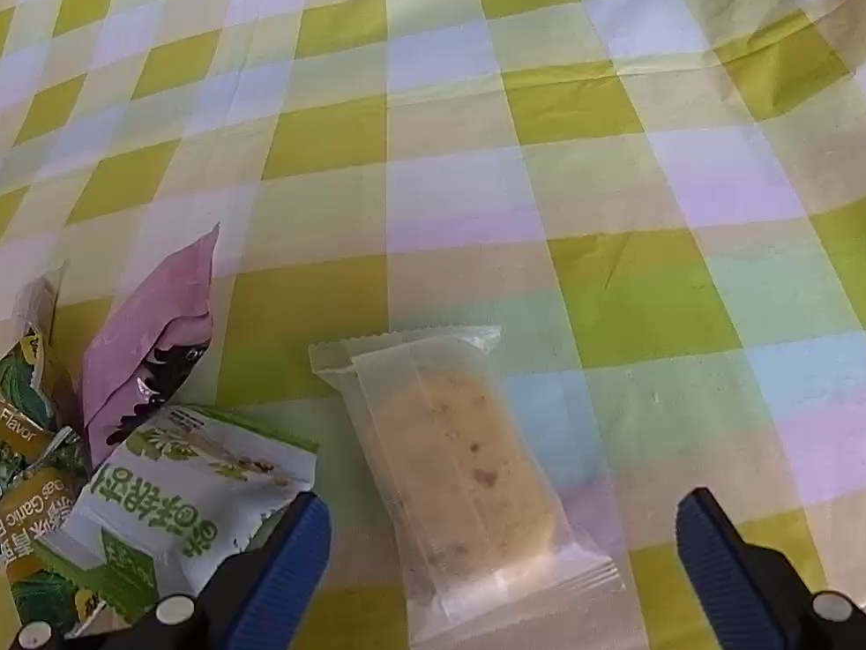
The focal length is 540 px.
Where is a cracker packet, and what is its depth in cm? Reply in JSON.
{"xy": [489, 549], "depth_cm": 11.8}
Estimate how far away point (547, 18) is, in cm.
25.8
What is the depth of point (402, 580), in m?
0.127
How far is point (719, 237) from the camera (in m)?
0.193
